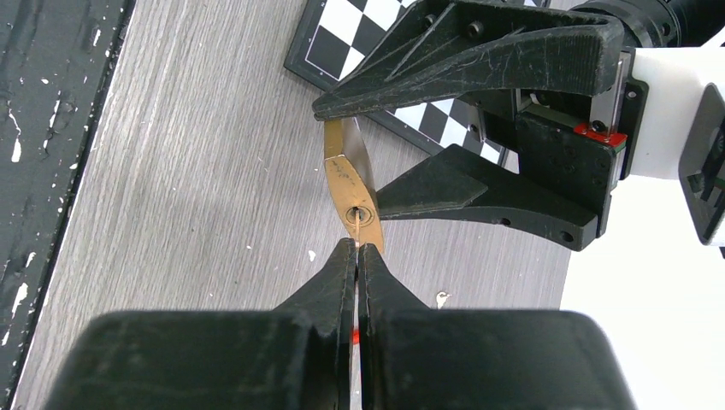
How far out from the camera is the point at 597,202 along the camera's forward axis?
171 millimetres

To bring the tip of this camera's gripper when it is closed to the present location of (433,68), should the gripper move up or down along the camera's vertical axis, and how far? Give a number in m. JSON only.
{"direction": "up", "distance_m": 0.072}

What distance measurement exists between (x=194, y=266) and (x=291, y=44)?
0.208 metres

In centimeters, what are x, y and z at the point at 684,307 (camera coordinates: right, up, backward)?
(46.7, -14.9, -53.5)

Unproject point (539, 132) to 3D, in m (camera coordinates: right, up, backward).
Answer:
(0.083, 0.035, -0.174)

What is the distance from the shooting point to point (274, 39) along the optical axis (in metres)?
0.320

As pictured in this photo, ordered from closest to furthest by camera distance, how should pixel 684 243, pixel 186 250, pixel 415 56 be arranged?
pixel 415 56, pixel 186 250, pixel 684 243

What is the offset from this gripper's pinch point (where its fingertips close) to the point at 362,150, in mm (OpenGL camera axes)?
(2, 46, -44)

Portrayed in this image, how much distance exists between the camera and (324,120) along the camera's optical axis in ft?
0.572

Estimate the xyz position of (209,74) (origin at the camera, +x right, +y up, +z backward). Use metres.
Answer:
(-0.124, 0.105, -0.294)

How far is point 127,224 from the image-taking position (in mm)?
271

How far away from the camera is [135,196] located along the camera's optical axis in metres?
0.273

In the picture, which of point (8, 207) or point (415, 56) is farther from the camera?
point (8, 207)

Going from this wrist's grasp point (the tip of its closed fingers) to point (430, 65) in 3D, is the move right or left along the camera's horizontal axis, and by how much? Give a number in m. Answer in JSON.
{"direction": "right", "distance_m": 0.032}

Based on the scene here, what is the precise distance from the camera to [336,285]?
95 mm

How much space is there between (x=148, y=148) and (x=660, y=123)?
30.7 centimetres

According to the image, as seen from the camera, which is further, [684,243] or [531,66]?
[684,243]

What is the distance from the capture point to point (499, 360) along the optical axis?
1.26 inches

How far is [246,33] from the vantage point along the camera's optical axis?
1.007 feet

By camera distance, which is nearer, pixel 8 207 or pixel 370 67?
pixel 370 67

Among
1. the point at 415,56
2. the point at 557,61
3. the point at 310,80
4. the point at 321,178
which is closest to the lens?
the point at 557,61

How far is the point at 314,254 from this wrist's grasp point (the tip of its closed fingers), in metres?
0.220

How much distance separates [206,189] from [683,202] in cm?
67.7

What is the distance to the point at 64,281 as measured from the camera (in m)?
0.253

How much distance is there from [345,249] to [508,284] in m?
0.490

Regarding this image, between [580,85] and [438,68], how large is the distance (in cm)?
5.1

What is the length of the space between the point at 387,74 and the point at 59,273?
258 millimetres
